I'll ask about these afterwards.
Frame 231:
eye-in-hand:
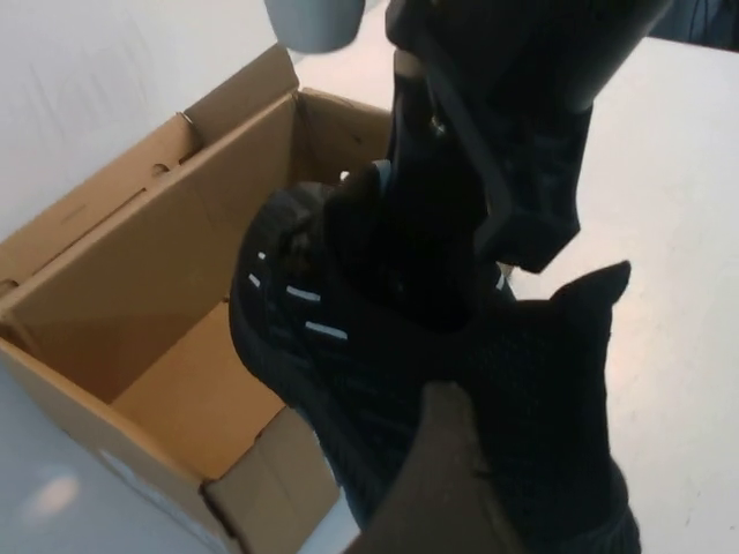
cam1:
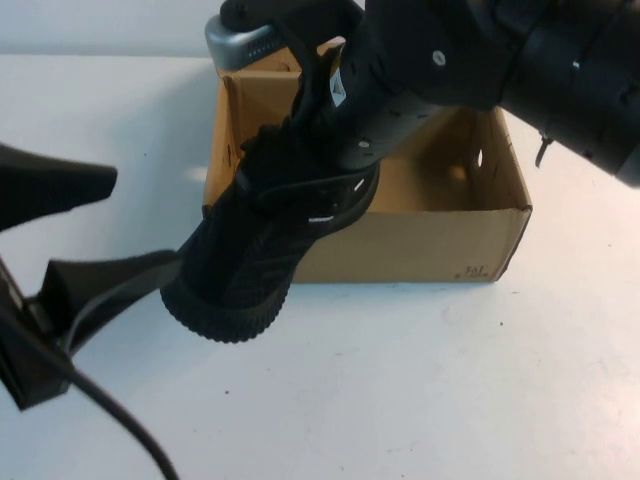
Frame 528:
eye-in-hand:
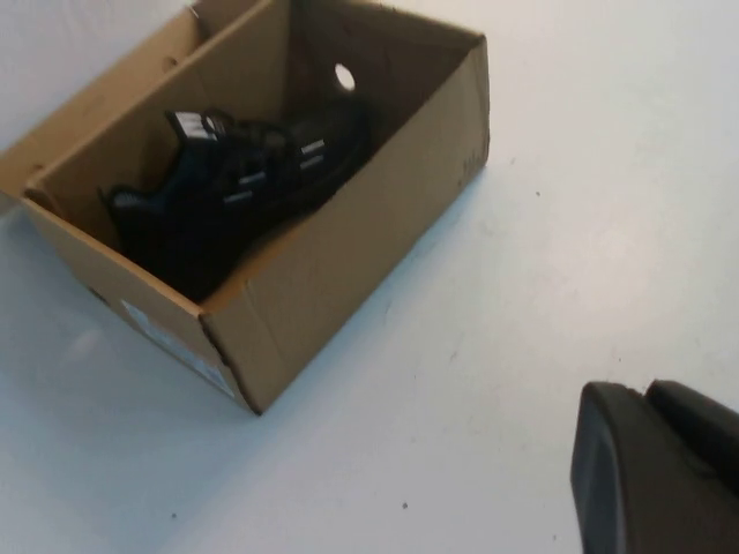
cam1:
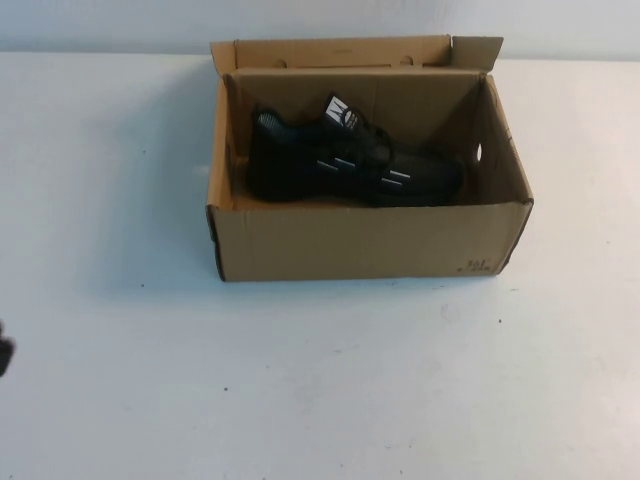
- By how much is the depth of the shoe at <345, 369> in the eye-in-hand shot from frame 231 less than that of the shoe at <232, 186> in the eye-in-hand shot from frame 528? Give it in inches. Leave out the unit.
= 13.3
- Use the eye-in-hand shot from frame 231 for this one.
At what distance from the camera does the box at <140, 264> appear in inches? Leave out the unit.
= 20.8
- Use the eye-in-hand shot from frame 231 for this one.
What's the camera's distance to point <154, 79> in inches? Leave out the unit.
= 29.6
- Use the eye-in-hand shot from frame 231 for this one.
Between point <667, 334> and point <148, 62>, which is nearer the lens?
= point <667, 334>
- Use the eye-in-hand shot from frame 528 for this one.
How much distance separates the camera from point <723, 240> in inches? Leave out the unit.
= 21.9
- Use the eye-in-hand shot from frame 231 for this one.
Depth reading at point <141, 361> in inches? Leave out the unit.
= 22.2
